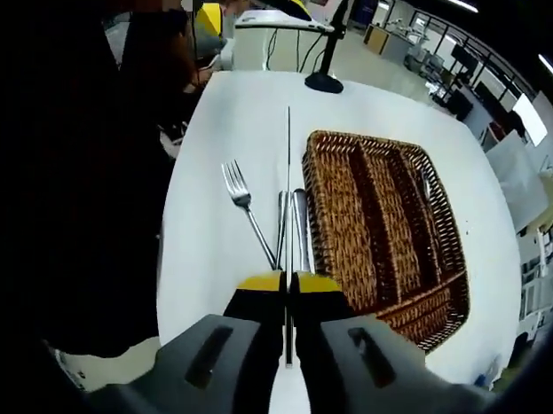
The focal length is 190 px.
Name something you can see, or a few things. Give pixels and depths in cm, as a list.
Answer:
- knife (288, 171): 28.3 cm
- fork (243, 202): 25.4 cm
- tray (365, 138): 26.3 cm

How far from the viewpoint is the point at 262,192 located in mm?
265

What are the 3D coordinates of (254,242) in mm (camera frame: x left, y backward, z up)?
(28, -236, -45)

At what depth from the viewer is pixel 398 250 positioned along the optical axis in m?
0.23

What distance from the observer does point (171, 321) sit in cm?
17.9

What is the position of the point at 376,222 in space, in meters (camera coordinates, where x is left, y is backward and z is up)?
(-0.134, -0.227, -0.024)

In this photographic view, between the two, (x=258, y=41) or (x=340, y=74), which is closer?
(x=340, y=74)

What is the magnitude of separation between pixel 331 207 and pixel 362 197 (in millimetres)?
53

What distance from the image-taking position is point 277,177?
0.28 meters

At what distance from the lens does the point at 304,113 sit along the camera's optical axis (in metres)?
0.35

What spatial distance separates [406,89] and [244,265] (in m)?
3.78

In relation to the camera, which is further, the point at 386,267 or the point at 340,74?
the point at 340,74

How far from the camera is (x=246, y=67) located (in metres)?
1.85

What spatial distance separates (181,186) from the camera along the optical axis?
0.26m

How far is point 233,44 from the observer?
66.6 centimetres

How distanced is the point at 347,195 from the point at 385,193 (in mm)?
74

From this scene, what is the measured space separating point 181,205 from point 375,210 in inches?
10.70

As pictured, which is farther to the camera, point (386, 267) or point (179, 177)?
point (179, 177)
